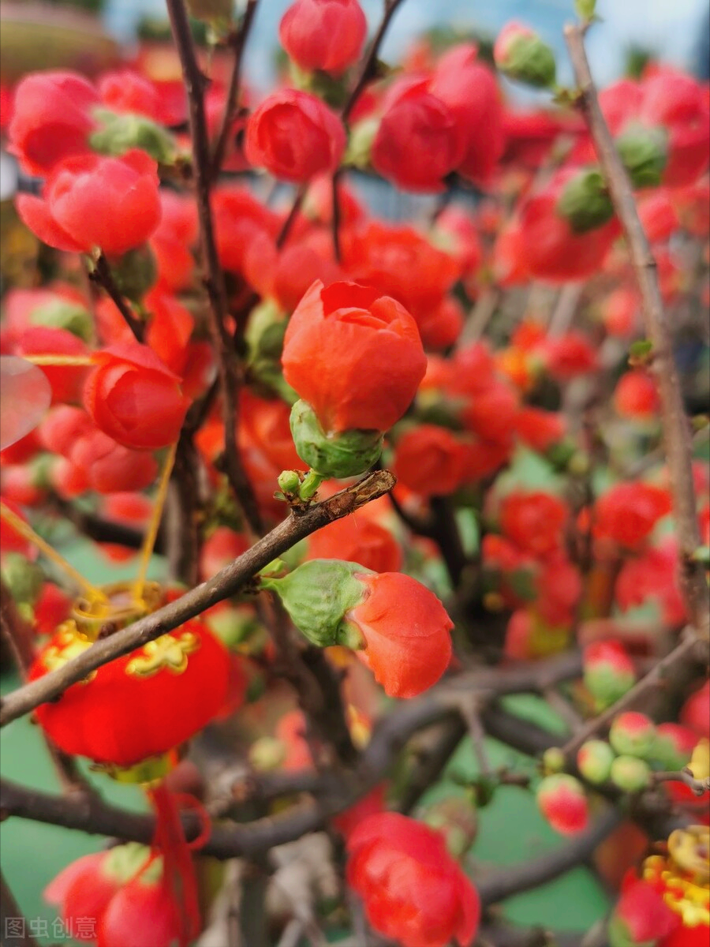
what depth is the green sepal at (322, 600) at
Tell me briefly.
Depth: 16.9 cm.
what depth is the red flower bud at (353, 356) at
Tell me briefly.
Depth: 14.9 cm.
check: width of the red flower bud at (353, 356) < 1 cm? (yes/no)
No.
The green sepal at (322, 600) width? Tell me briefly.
1.4 cm, roughly.
